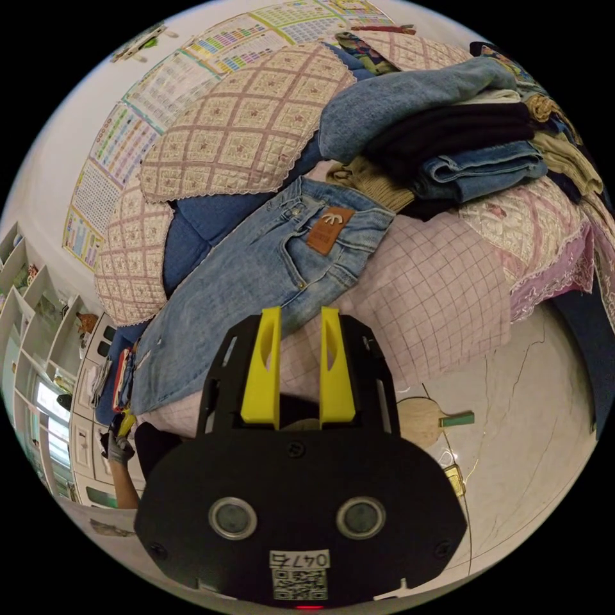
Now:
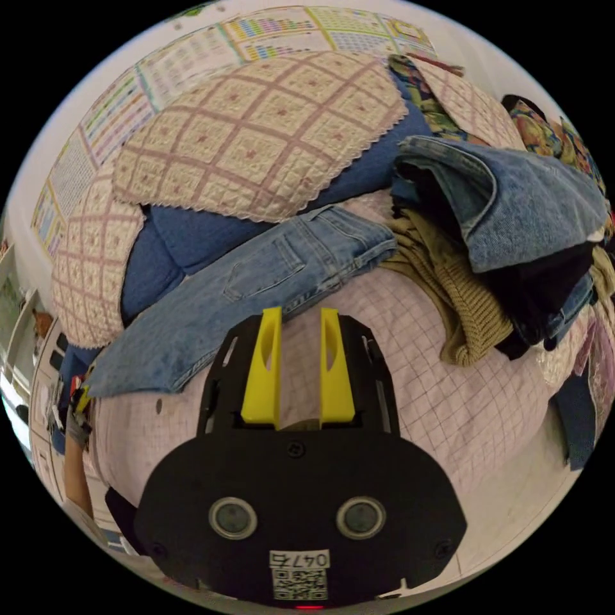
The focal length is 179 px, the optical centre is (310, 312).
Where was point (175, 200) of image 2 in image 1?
[194, 192]
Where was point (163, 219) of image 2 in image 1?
[188, 208]
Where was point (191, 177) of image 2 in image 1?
[202, 174]
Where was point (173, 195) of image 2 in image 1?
[192, 188]
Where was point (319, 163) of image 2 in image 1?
[289, 141]
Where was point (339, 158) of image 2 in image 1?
[303, 134]
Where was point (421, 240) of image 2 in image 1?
[352, 169]
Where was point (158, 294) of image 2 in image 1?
[192, 264]
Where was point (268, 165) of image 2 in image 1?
[253, 153]
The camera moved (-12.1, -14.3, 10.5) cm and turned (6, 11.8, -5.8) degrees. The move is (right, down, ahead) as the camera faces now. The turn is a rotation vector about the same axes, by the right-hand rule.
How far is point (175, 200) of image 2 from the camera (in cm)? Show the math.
Same point in image 1: (194, 192)
Lens distortion: too large to triangulate
Depth ≈ 33.1 cm
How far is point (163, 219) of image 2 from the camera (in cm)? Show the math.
Same point in image 1: (188, 208)
Lens distortion: too large to triangulate
Depth ≈ 36.5 cm
